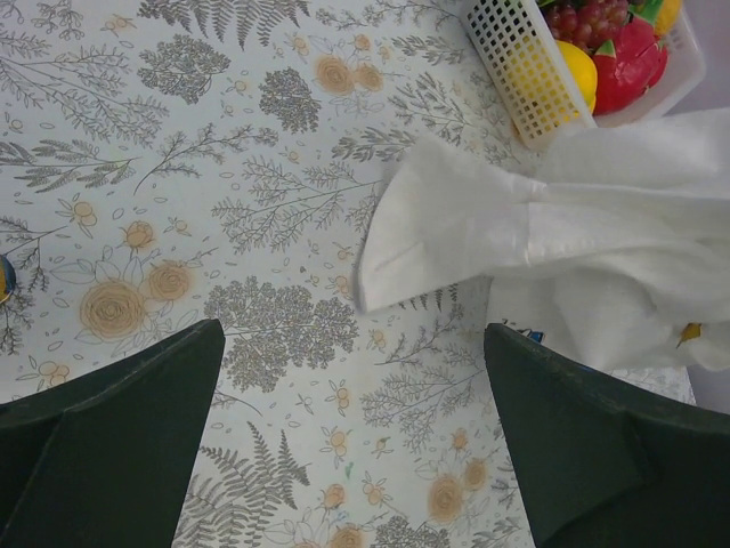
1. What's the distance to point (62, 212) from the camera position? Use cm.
29.7 cm
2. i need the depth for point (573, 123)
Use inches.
18.4 in
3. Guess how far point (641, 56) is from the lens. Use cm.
53.1 cm
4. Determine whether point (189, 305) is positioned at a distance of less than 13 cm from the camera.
no
